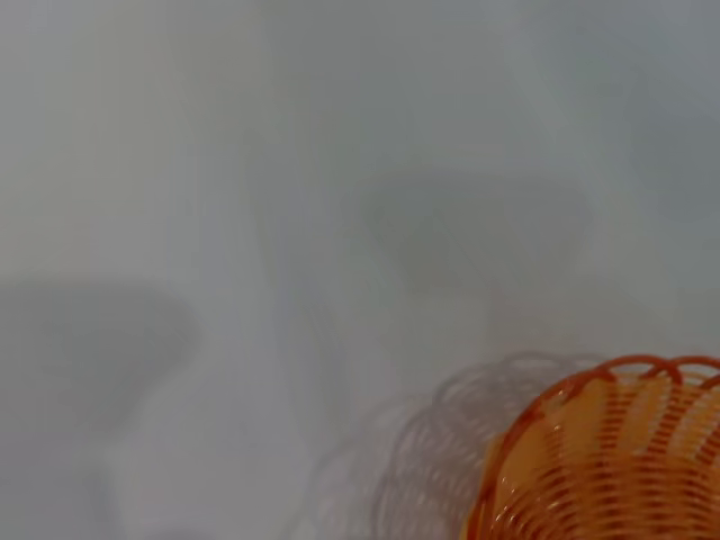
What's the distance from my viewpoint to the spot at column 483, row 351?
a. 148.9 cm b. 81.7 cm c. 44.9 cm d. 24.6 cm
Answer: d
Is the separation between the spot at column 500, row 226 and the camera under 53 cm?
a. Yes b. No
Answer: a
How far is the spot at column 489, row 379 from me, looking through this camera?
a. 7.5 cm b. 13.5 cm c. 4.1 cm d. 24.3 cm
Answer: d
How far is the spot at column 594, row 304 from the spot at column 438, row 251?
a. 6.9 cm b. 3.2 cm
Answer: a
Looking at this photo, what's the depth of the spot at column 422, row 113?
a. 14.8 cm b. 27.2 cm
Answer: b
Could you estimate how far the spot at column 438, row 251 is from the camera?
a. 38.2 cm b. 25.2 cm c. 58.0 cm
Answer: b
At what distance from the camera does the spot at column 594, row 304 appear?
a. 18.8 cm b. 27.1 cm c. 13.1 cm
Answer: b
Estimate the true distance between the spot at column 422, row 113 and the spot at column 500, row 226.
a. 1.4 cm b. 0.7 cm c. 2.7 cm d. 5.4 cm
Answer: d
